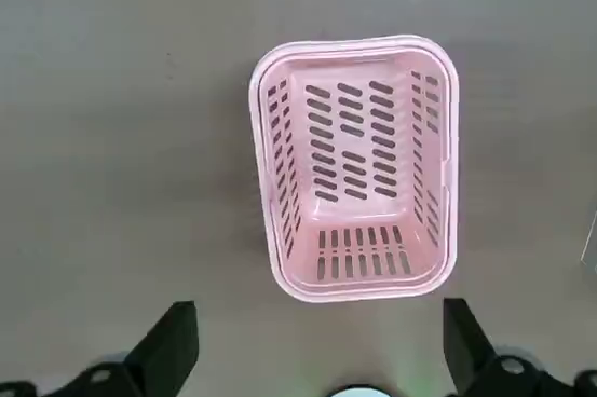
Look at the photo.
Q1. how far away is the pink basket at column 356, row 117 from the camera in this shot
In cm, please. Format: JSON
A1. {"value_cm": 55.6}

Q2. What is the two-direction offset between the gripper axis and the pink basket? In cm, please. Format: JSON Use signs: + is left and up.
A2. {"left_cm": -2.0, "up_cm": 6.0}

